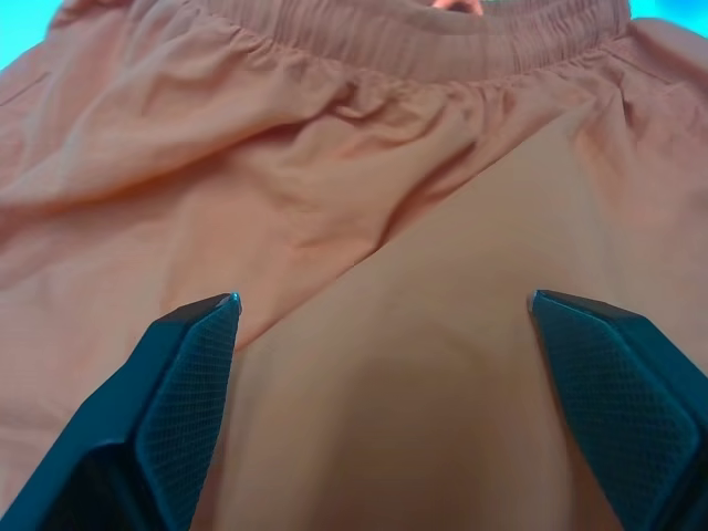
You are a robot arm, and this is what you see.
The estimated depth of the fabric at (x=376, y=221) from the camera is 12 centimetres.
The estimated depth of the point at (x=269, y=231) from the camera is 12 centimetres.
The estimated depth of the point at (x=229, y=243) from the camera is 12 centimetres.
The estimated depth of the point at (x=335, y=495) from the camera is 9 centimetres.
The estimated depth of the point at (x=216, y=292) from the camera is 12 centimetres.
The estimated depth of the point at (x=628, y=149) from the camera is 13 centimetres.
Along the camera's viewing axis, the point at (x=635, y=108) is 14 centimetres out.
